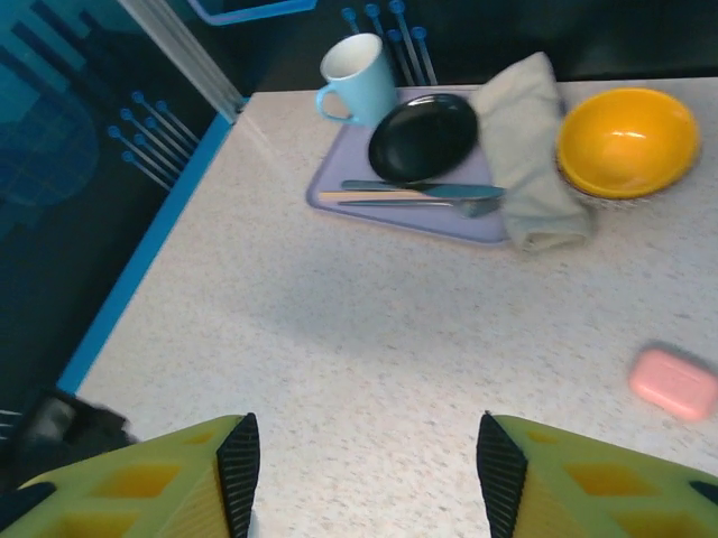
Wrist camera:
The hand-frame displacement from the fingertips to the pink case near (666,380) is 0.242 m to the right, 0.158 m down and 0.206 m forward.
